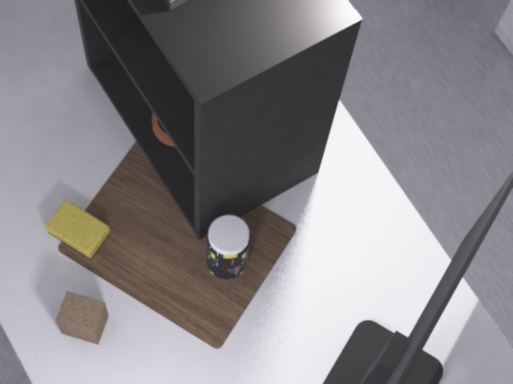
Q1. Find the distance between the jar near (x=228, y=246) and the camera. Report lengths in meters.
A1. about 1.68 meters

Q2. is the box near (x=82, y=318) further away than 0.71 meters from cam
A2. yes

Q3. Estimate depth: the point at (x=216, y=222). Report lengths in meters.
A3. about 1.70 meters

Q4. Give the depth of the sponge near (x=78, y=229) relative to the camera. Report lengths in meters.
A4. about 1.80 meters

